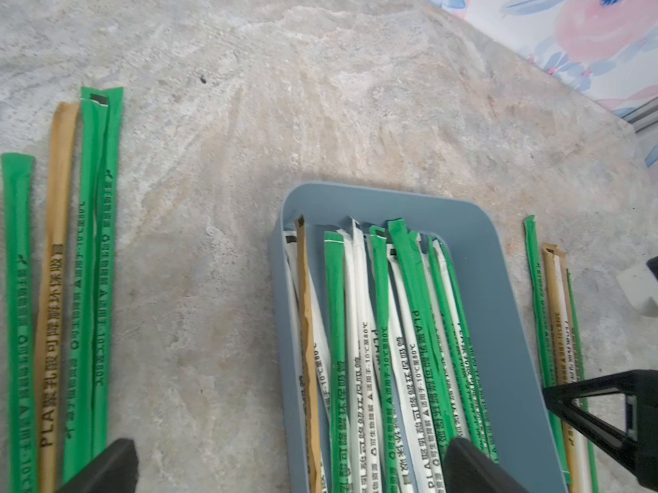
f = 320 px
Query: distance camera the surface at (337, 348)
Result: Depth: 22.4 cm.
Query: Camera-to-surface at (42, 179) range?
Result: Roughly 17.2 cm from the viewpoint.
Query: Relative to the camera, is the surface at (250, 310) nearer than the surface at (367, 61)? (yes/no)
Result: yes
Query: Can you measure the surface at (480, 475) to the surface at (367, 61)?
Result: Best guess: 40.2 cm.
